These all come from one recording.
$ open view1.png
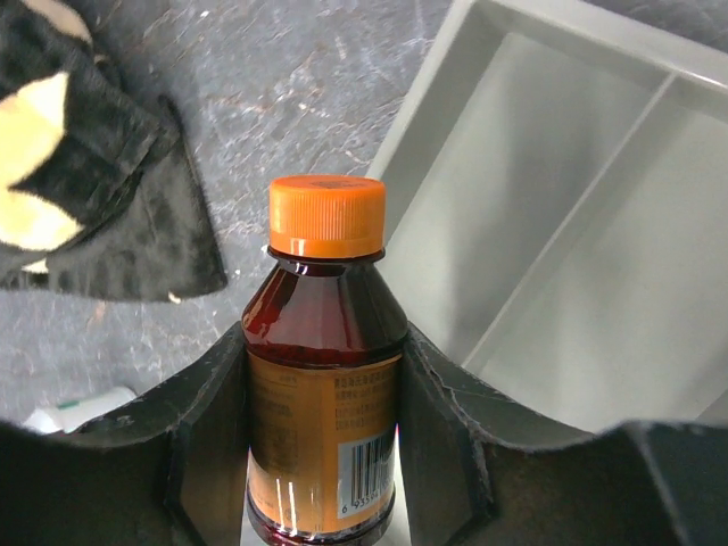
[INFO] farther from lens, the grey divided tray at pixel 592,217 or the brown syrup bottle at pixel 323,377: grey divided tray
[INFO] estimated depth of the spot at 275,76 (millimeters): 257
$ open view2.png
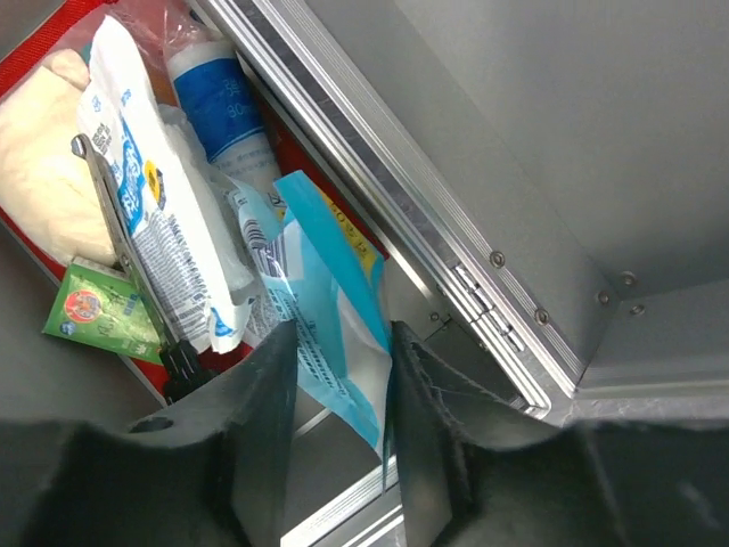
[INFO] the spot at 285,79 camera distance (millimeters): 132
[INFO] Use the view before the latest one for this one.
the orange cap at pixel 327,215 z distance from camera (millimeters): 110
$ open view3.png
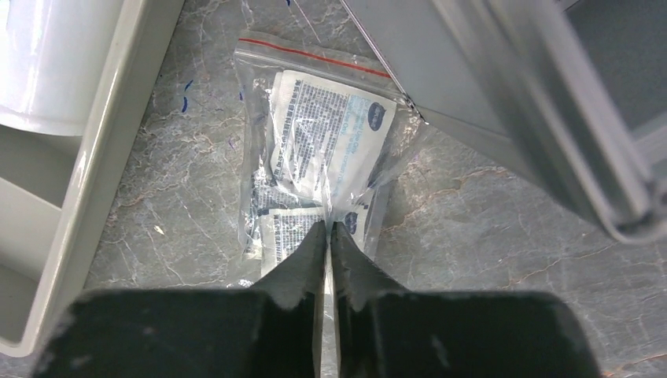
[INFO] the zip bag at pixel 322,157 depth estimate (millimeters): 146
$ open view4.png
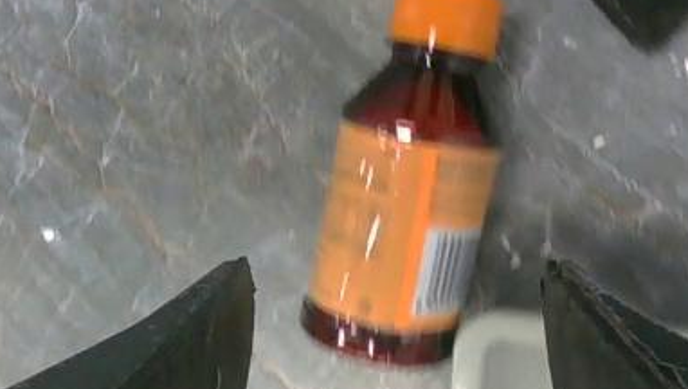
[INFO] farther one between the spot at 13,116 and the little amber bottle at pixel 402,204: spot at 13,116
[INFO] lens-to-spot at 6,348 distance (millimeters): 273
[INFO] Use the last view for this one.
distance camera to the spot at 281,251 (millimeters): 248
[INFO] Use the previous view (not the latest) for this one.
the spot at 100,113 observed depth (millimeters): 121
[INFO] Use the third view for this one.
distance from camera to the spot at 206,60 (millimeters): 145
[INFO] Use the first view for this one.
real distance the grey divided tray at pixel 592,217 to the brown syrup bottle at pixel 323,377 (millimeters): 122
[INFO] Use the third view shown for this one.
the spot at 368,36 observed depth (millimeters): 127
